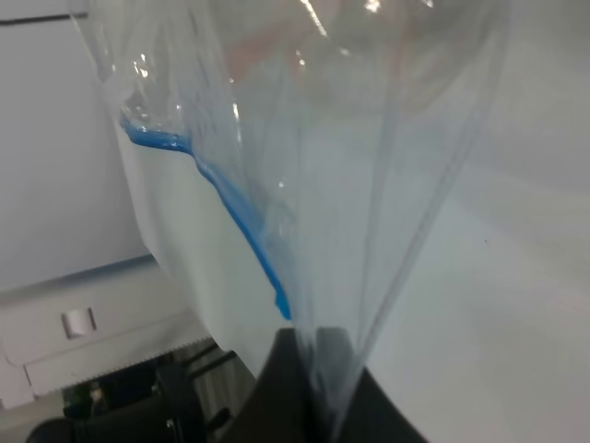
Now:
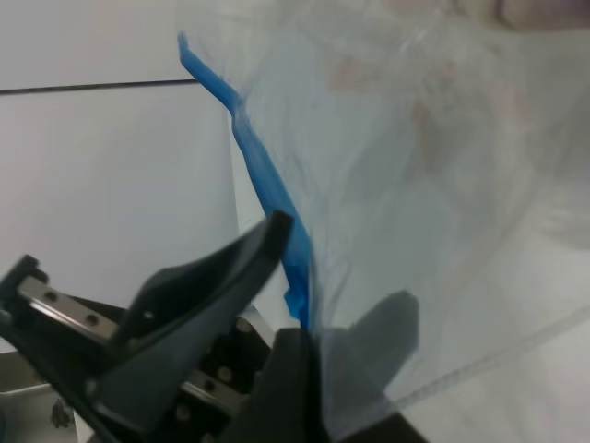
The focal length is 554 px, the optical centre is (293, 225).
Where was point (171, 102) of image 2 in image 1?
[33, 44]
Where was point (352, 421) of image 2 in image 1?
on the gripper
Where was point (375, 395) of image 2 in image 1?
on the gripper
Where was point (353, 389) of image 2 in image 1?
on the gripper
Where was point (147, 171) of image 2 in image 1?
[15, 119]
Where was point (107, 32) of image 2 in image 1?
out of view
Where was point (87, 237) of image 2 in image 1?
out of view
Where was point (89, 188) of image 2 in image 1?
out of view
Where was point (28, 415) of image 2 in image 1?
out of view
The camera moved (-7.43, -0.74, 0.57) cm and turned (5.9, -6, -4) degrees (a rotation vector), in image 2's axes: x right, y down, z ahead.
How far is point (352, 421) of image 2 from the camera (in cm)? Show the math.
In image 1: it moves with the camera, so can't triangulate
Depth by eye ≈ 8.2 cm
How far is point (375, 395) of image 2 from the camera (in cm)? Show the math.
In image 1: it moves with the camera, so can't triangulate
Depth by eye ≈ 8.9 cm
